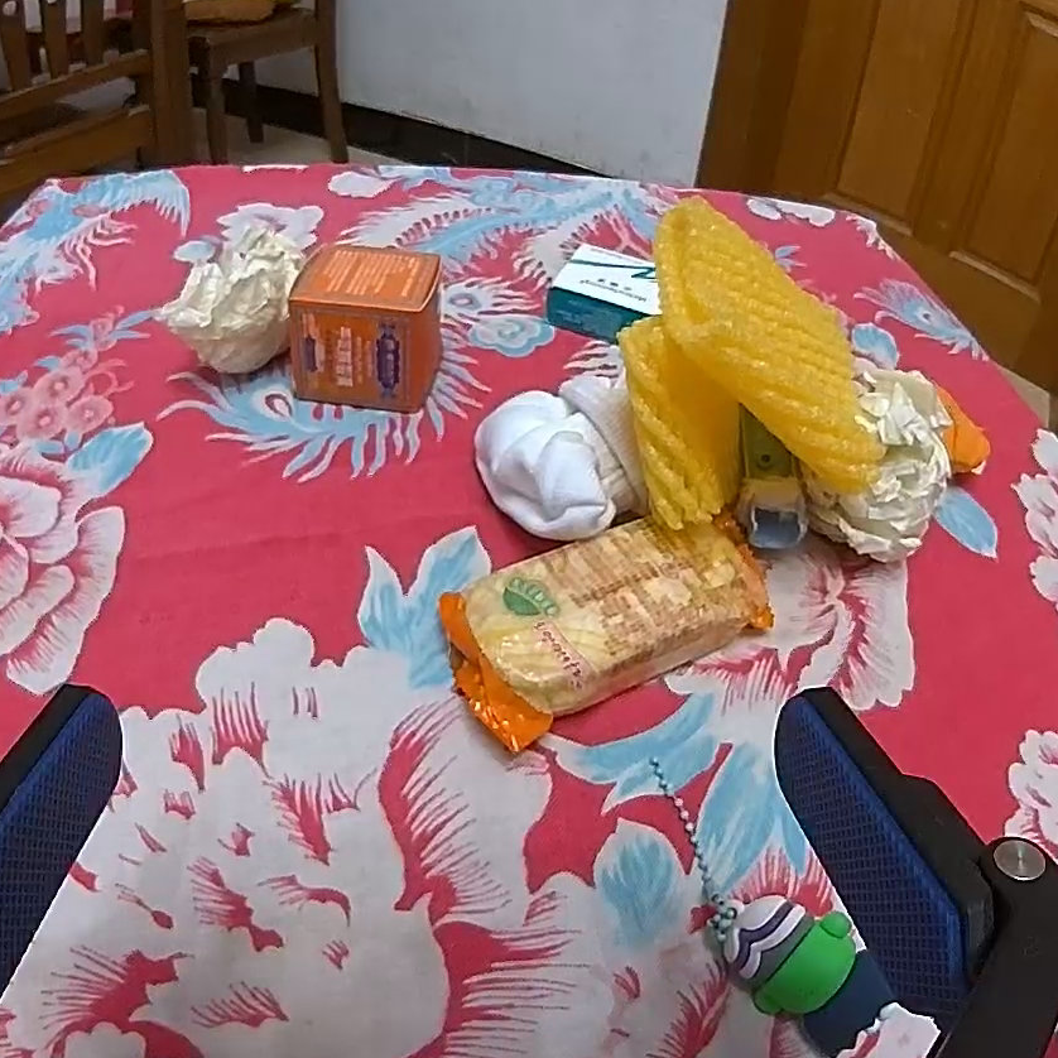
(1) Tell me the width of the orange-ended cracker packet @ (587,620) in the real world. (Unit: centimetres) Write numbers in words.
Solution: Four centimetres.
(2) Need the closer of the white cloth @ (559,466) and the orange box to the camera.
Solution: The white cloth.
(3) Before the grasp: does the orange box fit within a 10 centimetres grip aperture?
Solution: Yep.
